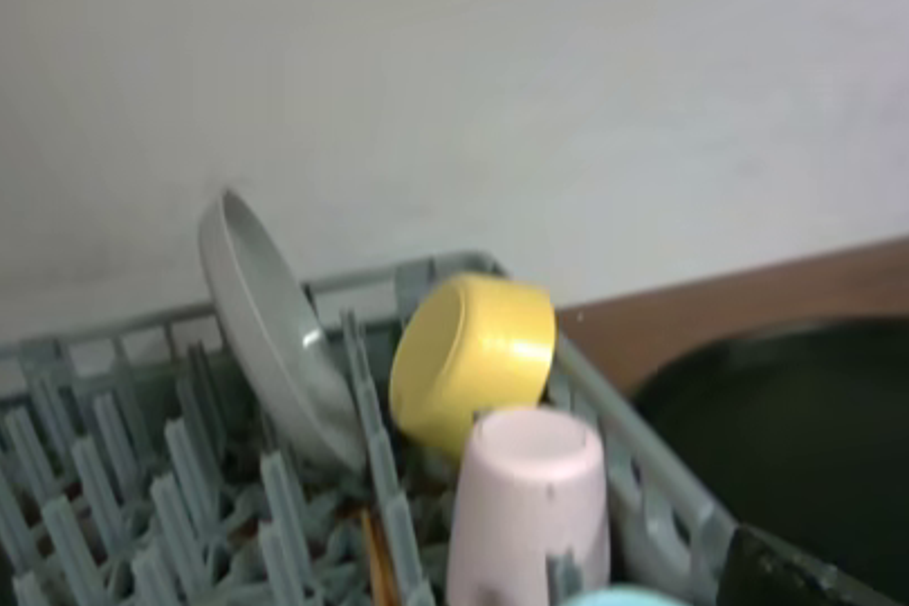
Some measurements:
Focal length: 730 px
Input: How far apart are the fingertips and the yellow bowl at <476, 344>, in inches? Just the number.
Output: 11.6
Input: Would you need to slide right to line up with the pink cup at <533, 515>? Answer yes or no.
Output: yes
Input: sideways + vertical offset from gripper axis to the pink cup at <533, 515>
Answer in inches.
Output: 2.5 right / 4.9 down
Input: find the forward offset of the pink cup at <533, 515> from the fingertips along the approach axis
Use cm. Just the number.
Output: 15.1
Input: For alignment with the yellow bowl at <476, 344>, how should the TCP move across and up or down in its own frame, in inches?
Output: 2.2 right / 4.4 down
